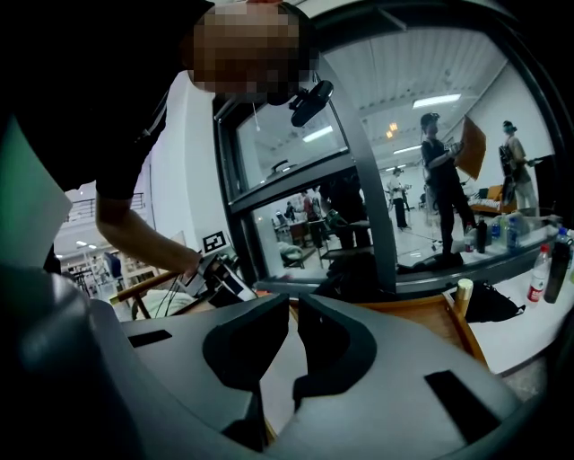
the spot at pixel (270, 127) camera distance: 857 mm
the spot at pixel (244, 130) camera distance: 994 mm
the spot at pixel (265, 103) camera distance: 818 mm
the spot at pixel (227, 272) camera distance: 261 mm
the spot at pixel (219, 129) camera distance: 922 mm
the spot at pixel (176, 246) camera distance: 275 mm
